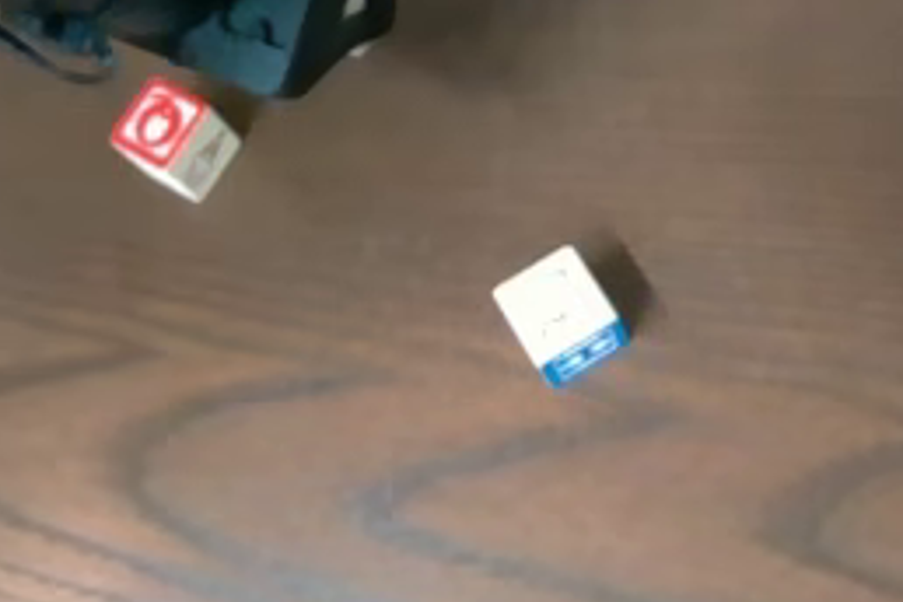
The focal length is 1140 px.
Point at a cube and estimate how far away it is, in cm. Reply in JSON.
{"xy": [561, 320], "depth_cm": 36.2}
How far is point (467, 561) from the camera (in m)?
0.378
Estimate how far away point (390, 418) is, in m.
0.397
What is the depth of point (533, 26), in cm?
42.8
